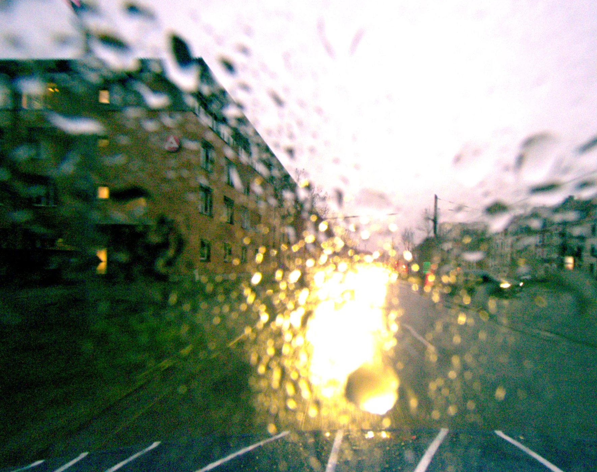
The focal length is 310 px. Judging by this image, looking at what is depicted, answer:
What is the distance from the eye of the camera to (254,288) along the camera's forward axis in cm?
1944

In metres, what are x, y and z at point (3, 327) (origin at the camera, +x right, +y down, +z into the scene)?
(-6.25, 2.03, 7.38)

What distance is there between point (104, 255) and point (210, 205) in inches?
320

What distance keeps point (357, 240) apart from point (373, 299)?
4583cm

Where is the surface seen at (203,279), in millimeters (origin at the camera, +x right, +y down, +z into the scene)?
(-6486, 3187, 22479)

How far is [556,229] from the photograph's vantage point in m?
56.0

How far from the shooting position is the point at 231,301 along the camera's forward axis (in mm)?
12976

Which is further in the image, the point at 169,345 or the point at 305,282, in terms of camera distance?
the point at 305,282

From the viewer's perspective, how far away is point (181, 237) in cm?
2114

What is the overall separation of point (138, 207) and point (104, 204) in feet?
7.64

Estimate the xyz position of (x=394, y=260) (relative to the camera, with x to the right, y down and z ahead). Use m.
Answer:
(20.89, 5.31, 63.91)

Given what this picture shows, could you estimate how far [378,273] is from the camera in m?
38.8

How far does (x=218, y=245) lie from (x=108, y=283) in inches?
298

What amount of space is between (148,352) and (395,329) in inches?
220

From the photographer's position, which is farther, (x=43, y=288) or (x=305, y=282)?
(x=305, y=282)

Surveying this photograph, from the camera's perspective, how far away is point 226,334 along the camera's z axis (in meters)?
7.35

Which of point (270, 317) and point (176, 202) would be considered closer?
point (270, 317)

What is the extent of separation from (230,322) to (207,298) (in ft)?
16.8

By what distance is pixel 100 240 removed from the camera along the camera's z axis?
22.4 m

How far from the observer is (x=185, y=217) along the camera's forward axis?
69.5 ft

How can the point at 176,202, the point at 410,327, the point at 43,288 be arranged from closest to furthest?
1. the point at 410,327
2. the point at 43,288
3. the point at 176,202

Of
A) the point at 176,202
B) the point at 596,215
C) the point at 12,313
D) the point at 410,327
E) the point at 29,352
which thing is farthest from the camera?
the point at 596,215

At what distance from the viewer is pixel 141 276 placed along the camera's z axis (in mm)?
23790
